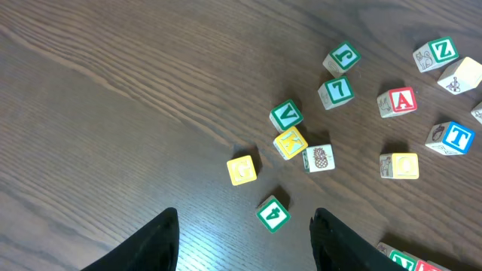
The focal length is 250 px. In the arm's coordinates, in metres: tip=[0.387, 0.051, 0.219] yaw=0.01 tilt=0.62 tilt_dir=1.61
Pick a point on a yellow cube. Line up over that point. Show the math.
Yellow cube: pixel (242, 169)
Spot straight below the gripper: (244, 189)
Offset right in the picture ≈ -0.003 m
Offset up in the picture ≈ 0.024 m
Picture right, in the arm's axes = (cos(yaw), sin(yaw)) = (cos(0.01), sin(0.01)) = (1.000, 0.010)
Picture up, in the arm's axes = (-sin(yaw), cos(yaw)) = (-0.010, 1.000)
Move = offset right · picture right + offset up · picture up = -0.003 · (1.000, 0.010) + 0.024 · (-0.010, 1.000) = (-0.003, 0.024) m
Target = tip + move = (0.387, 0.051) + (-0.003, 0.024) = (0.384, 0.075) m
Length of the move = √((-0.003)² + 0.024²) = 0.024 m
Already lined up (within 0.02 m)? 0.024 ≥ 0.02, so no
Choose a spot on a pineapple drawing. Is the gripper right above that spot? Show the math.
Pineapple drawing: pixel (318, 153)
Spot straight below the gripper: (244, 189)
Offset right in the picture ≈ 0.087 m
Offset up in the picture ≈ 0.043 m
Picture right, in the arm's axes = (cos(yaw), sin(yaw)) = (cos(0.01), sin(0.01)) = (1.000, 0.010)
Picture up, in the arm's axes = (-sin(yaw), cos(yaw)) = (-0.010, 1.000)
Move = offset right · picture right + offset up · picture up = 0.087 · (1.000, 0.010) + 0.043 · (-0.010, 1.000) = (0.087, 0.044) m
Target = tip + move = (0.387, 0.051) + (0.087, 0.044) = (0.474, 0.095) m
Length of the move = √(0.087² + 0.044²) = 0.097 m
Lined up (within 0.02 m)? 0.097 ≥ 0.02, so no
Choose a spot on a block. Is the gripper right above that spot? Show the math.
Block: pixel (437, 53)
Spot straight below the gripper: (244, 189)
Offset right in the picture ≈ 0.240 m
Offset up in the picture ≈ 0.170 m
Picture right, in the arm's axes = (cos(yaw), sin(yaw)) = (cos(0.01), sin(0.01)) = (1.000, 0.010)
Picture up, in the arm's axes = (-sin(yaw), cos(yaw)) = (-0.010, 1.000)
Move = offset right · picture right + offset up · picture up = 0.240 · (1.000, 0.010) + 0.170 · (-0.010, 1.000) = (0.238, 0.172) m
Target = tip + move = (0.387, 0.051) + (0.238, 0.172) = (0.625, 0.223) m
Length of the move = √(0.238² + 0.172²) = 0.294 m
Lined up (within 0.02 m)? 0.294 ≥ 0.02, so no
